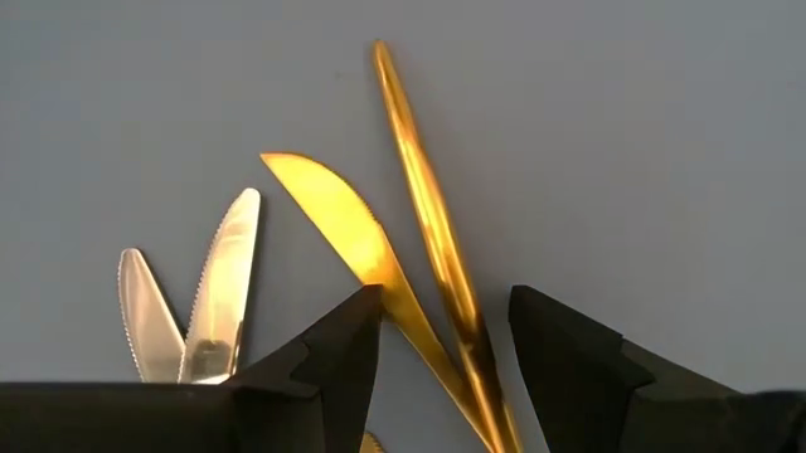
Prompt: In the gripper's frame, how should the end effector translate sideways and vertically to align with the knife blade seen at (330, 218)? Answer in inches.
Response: Go 1.2in left and 0.8in up.

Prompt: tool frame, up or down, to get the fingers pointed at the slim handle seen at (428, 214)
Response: Shift up.

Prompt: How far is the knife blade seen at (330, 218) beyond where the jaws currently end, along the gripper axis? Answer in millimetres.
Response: 8mm ahead.

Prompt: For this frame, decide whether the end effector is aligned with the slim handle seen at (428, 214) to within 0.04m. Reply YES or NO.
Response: YES

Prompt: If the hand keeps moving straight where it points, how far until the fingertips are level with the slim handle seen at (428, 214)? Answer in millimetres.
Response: Still 5mm.

